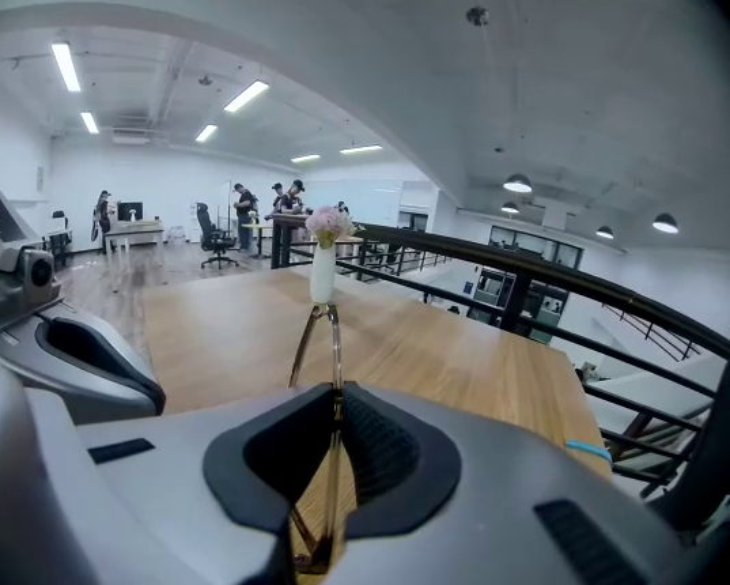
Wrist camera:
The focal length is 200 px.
The z-distance from the camera to the point at (341, 97) is 1.42 m.
The straight-line distance between the point at (322, 400) and the point at (226, 138) is 6.56 m.
Out of the point at (335, 177) and the point at (256, 260), closest to the camera is the point at (256, 260).
Going straight from the point at (256, 260) to the point at (335, 177) covers 3.29 m.
With the point at (322, 400) set to zero depth, the point at (336, 147) sits at 4.63 m.
Looking at the point at (204, 385) and the point at (226, 138), the one further back is the point at (226, 138).
The distance from the point at (341, 97) to the point at (204, 385) is 2.26 m.
